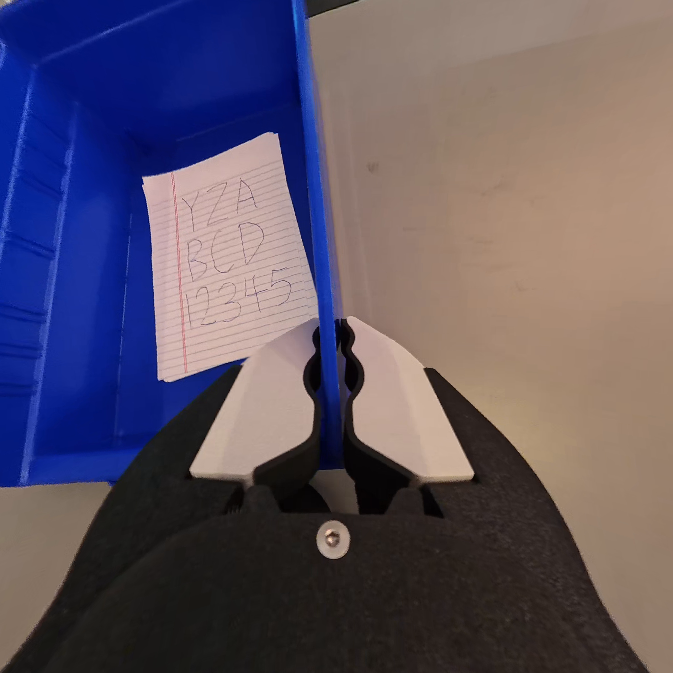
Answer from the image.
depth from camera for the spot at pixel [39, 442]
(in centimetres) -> 17.4 centimetres
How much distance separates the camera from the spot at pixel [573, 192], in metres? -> 0.179 metres
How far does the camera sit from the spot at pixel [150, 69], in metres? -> 0.216 metres
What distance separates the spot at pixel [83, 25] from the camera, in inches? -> 7.5 inches
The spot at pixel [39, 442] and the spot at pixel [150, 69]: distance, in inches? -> 10.7 inches
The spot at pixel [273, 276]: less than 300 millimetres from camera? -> yes
